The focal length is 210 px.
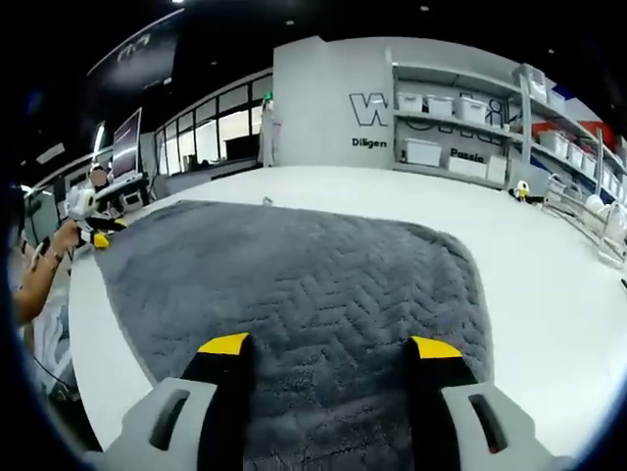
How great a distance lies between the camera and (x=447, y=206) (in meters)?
0.417

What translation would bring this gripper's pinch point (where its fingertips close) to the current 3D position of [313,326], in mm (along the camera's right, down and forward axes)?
(-19, 2, 10)

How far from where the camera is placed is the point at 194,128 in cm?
395.9

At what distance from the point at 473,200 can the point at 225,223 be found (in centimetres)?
64.7

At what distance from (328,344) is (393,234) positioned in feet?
0.618

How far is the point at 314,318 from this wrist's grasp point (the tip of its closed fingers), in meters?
0.025

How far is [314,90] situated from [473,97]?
83.62 inches

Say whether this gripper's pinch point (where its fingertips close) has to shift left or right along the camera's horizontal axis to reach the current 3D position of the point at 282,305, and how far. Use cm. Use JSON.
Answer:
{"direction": "left", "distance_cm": 4.5}

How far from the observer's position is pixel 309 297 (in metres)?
0.164

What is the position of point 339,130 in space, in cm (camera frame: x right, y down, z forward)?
(18.7, -152.6, 246.5)

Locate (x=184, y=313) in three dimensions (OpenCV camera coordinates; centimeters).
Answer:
(-11.9, 5.8, 13.9)

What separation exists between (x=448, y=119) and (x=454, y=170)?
1.836 ft

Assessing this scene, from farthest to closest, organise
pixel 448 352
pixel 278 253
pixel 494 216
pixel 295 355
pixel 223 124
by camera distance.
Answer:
pixel 223 124
pixel 494 216
pixel 278 253
pixel 295 355
pixel 448 352

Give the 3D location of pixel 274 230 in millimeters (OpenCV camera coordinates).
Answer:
(-72, -20, 288)

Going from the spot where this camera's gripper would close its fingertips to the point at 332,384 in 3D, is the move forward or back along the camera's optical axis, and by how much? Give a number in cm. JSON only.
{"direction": "back", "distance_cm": 3.2}

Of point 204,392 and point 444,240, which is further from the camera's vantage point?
point 444,240

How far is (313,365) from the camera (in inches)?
4.25

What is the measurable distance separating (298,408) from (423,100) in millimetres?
2486

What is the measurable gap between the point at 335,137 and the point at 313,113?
1.546ft

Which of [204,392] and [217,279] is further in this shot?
[217,279]

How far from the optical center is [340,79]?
6.962 feet

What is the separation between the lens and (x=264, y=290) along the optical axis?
17.1 cm

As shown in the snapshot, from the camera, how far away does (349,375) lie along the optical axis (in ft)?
0.331

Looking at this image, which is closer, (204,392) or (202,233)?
(204,392)

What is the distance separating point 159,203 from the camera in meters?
0.578

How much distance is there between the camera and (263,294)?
166 mm

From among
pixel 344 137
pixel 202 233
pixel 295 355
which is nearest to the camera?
pixel 295 355
